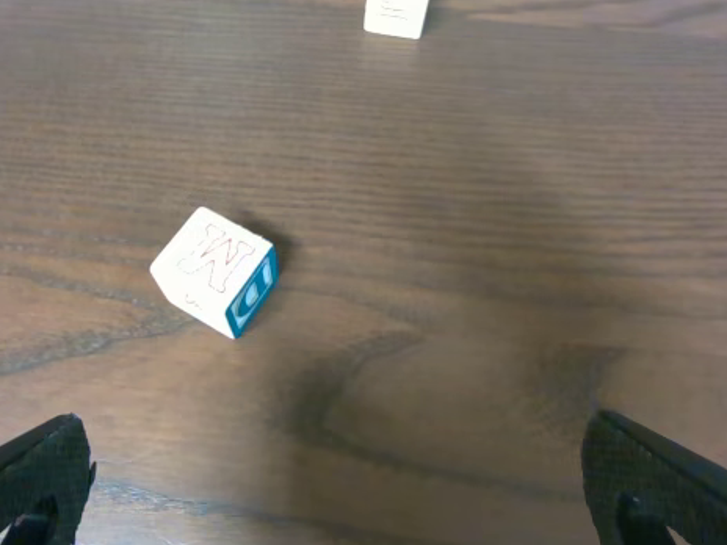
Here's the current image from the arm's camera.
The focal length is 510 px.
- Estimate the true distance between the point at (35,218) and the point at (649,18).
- It comes to 12.5 in.
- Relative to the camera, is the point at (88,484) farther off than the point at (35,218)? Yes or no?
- no
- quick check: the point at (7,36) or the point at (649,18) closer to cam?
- The point at (7,36).
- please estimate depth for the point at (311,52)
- 9.7 in, roughly.
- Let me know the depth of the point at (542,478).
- That's 6.7 in.
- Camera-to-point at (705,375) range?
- 7.6 in or so.
